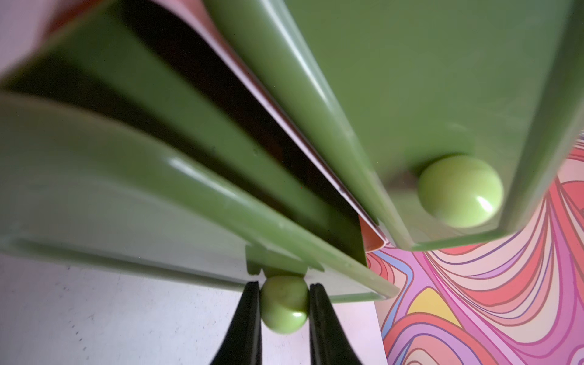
the point at column 133, row 347 distance from lens: 5.1 inches.
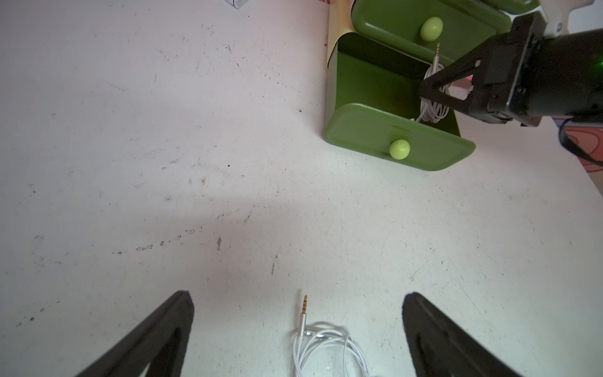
the point at column 306, row 230 distance from lens: 9.1 inches.
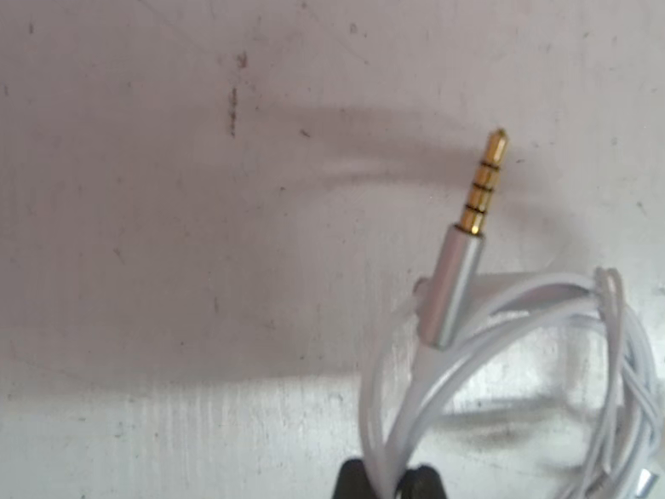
the point at column 381, row 296 distance from lens: 5.5 inches.
